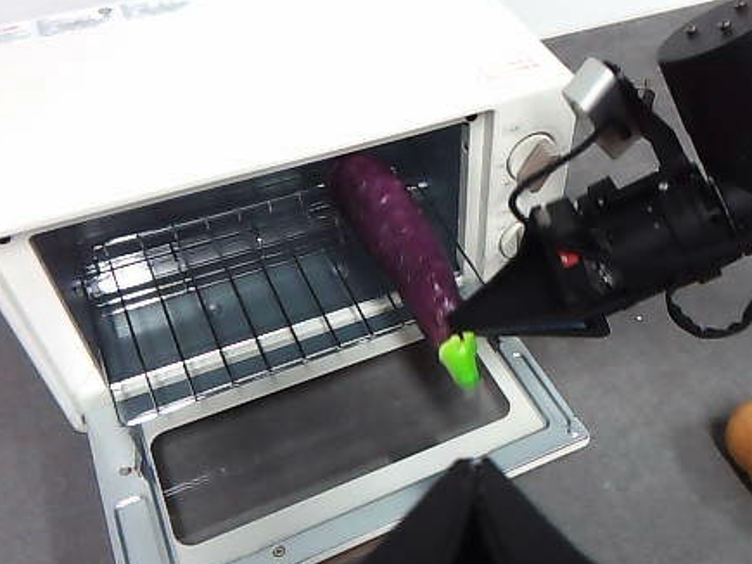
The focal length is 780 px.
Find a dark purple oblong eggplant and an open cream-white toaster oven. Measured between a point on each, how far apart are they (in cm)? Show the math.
Dark purple oblong eggplant: at (398, 239), depth ≈ 50.8 cm
Open cream-white toaster oven: at (218, 85), depth ≈ 47.6 cm
Offset across the image ≈ 13.8 cm
Depth offset = 50.8 − 47.6 = 3.2 cm
Distance = √(offset across the image² + depth offset²) = √(13.8² + 3.2²) = 14.2 cm
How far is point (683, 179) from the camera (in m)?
0.391
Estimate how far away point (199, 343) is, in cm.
55.7
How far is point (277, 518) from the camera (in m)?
0.470
